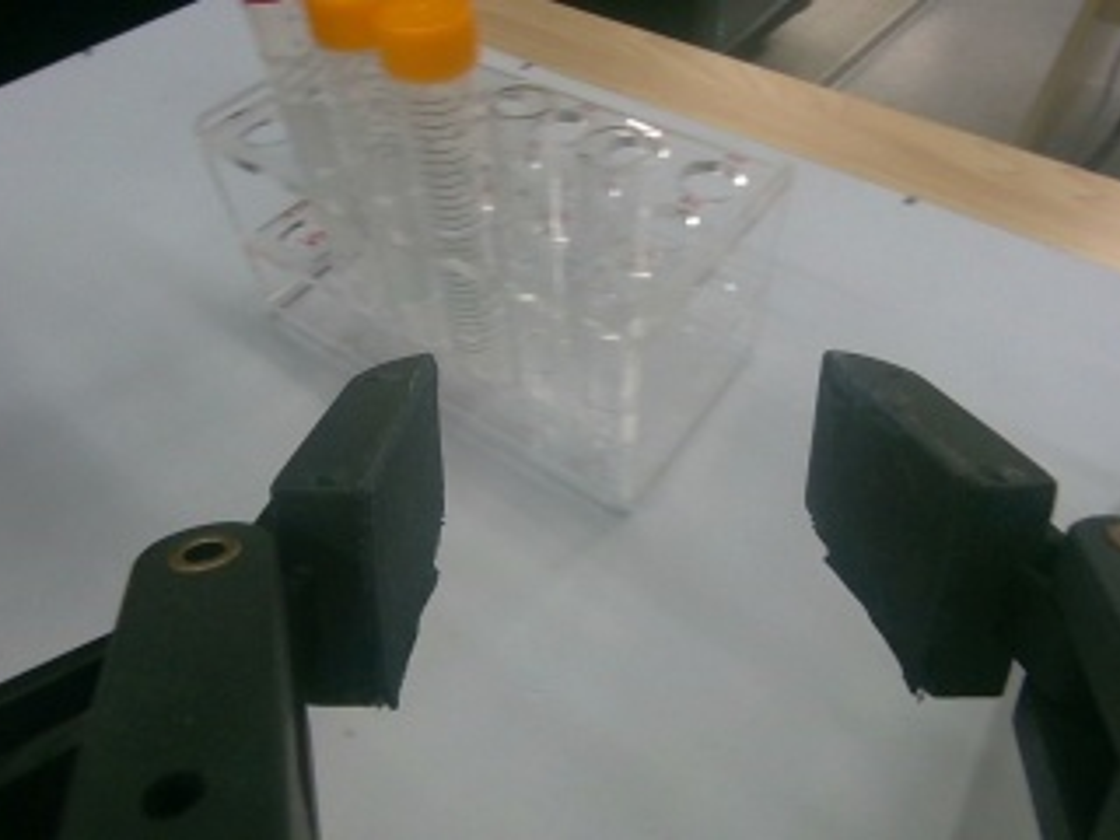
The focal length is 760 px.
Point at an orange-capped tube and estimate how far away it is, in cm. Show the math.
Position in the image: (435, 61)
Edges: (379, 42), (477, 42)
Span in pixels = 477 − 379 = 98 px
Actual span ≈ 2.0 cm
Distance from the camera = focal length × actual span / span in pixels = 760 × 2.0 / 98 = 15.5 cm
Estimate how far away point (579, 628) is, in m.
0.201
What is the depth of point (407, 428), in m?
0.088
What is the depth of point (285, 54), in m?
0.182
